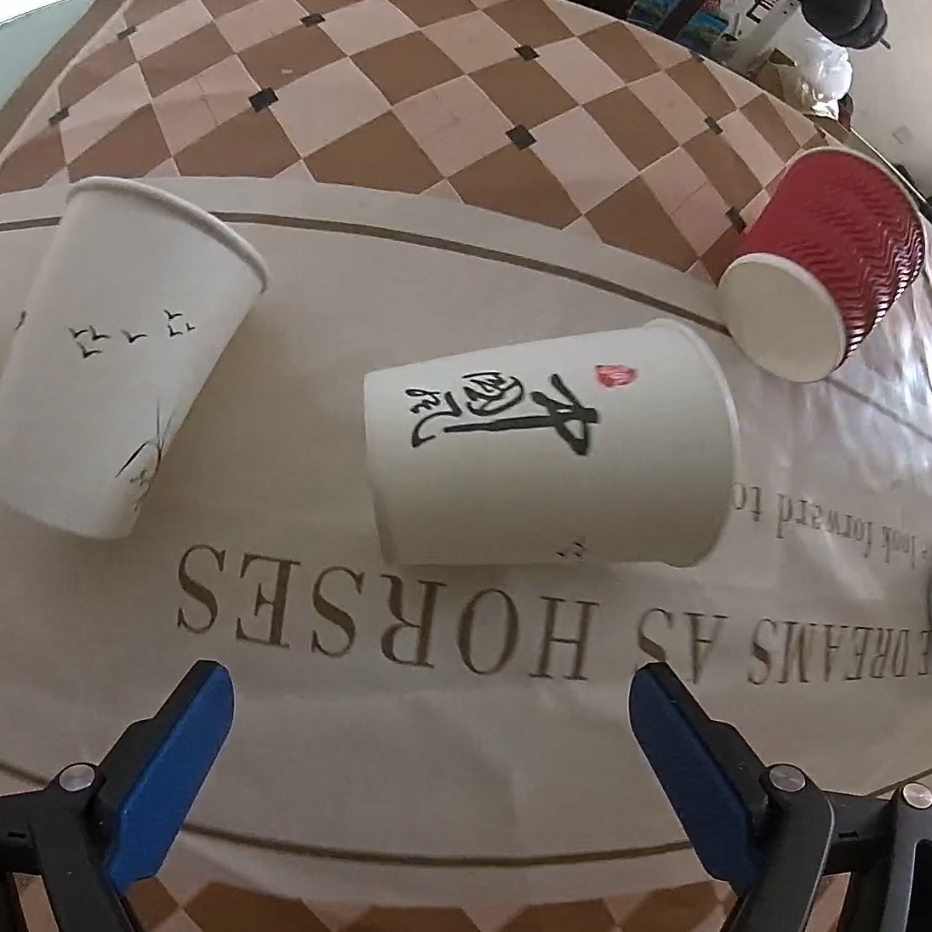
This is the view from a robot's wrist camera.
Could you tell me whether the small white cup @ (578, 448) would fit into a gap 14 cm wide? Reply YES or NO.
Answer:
YES
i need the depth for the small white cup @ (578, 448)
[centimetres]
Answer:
Approximately 11.6 cm.
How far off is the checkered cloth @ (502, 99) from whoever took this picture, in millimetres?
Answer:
That's 194 mm.
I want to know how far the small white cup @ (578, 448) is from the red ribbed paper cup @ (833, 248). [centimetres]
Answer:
Somewhere around 15.6 cm.
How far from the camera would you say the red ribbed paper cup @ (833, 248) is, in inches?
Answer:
Maybe 5.5 in.
